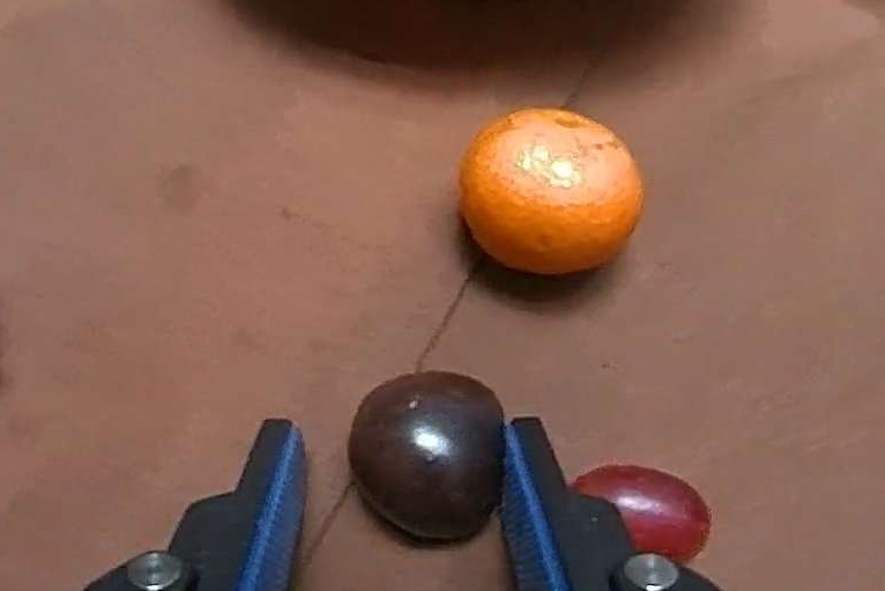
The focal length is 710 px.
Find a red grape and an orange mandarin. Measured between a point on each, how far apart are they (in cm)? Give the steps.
Red grape: pixel (647, 508), depth ≈ 10.9 cm
Orange mandarin: pixel (549, 190), depth ≈ 12.5 cm
Offset across the image ≈ 5.6 cm
Depth offset = 12.5 − 10.9 = 1.6 cm
Total distance = √(offset across the image² + depth offset²) = √(5.6² + 1.6²) = 5.8 cm
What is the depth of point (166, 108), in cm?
17.4
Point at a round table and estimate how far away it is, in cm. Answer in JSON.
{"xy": [119, 60], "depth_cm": 18.5}
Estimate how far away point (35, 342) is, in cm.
14.0
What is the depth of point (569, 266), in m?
0.132
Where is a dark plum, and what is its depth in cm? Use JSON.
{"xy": [428, 471], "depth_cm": 11.0}
